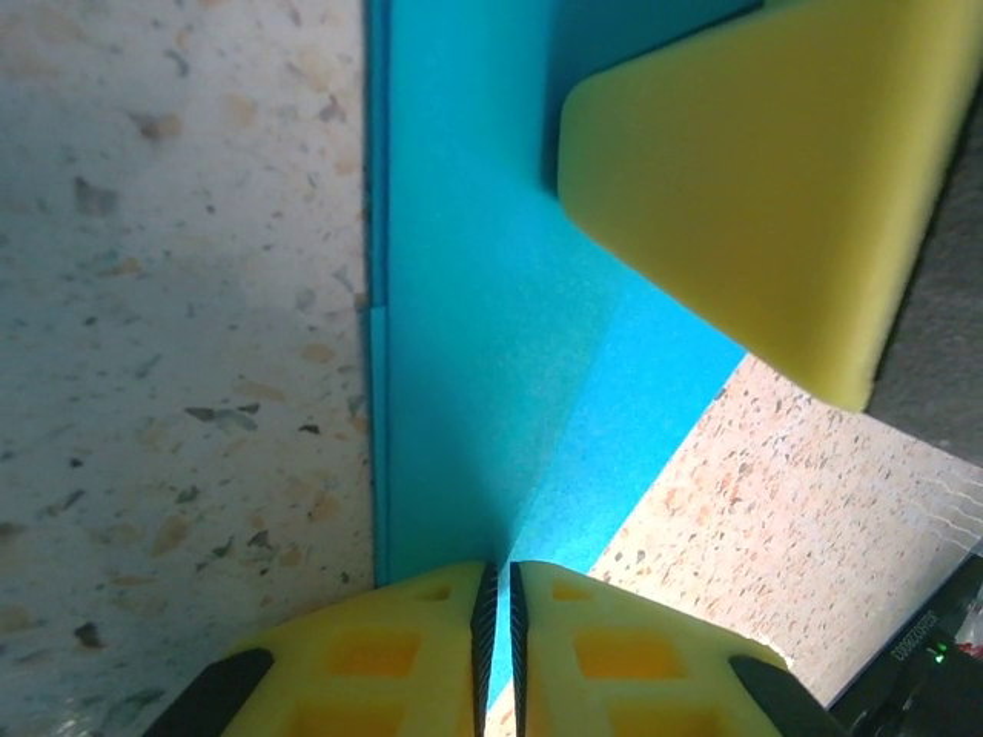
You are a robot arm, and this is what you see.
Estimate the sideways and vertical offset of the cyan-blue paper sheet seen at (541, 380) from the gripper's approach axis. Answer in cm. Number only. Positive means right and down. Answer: [0.6, -3.4]
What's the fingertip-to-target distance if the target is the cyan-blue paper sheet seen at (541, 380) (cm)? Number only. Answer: 3.5
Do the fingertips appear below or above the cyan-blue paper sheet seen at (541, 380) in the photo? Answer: below
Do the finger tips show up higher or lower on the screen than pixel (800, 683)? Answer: higher
